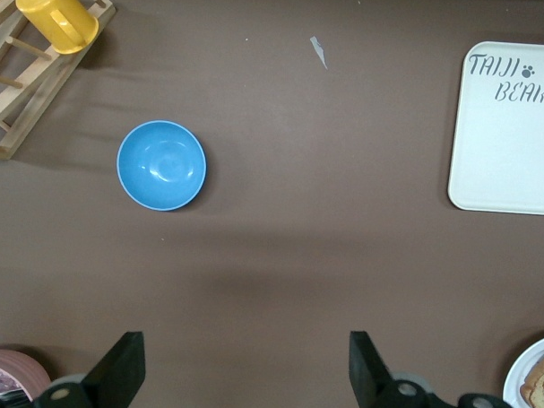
The spot at pixel 68,258 — depth? Measure in inches. Digits only.
23.1
Which is the more faraway one, the spot at pixel 72,46 or the spot at pixel 472,403?
spot at pixel 72,46
I'd like the distance from the camera to the spot at pixel 490,99. Measure in inches. Digits only.
21.8
What's the range from the camera to the spot at pixel 422,101? Measure in inches. Digits only.
21.9
